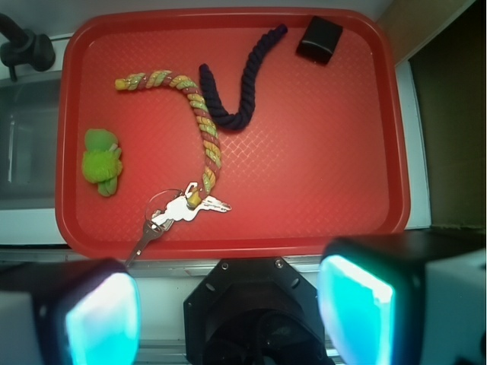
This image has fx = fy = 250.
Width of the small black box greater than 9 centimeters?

no

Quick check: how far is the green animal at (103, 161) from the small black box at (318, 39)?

approximately 29.9 centimeters

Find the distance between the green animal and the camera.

approximately 28.7 centimeters

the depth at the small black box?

approximately 30.1 centimeters

